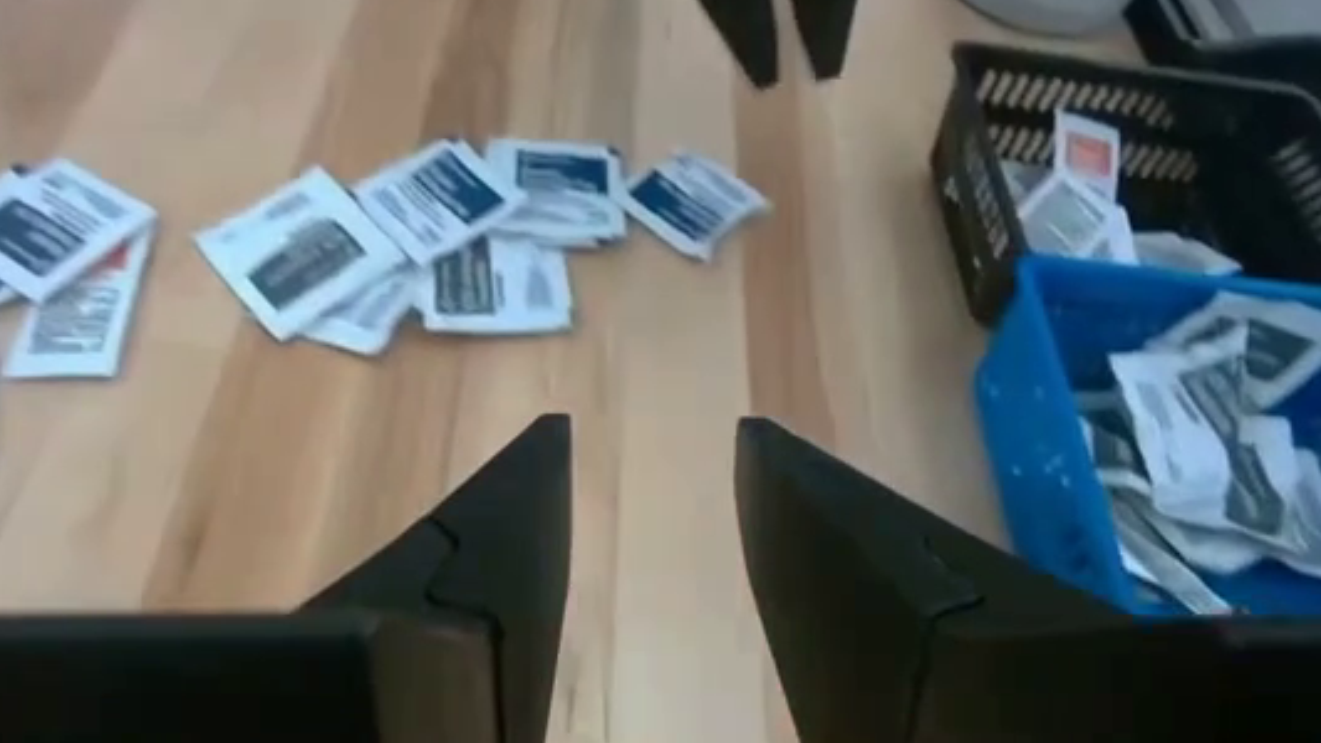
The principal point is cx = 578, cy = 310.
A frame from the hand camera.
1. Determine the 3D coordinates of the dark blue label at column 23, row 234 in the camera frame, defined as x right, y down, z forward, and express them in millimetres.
(-190, -26, 274)
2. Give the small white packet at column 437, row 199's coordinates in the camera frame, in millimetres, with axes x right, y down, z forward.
(-53, -42, 306)
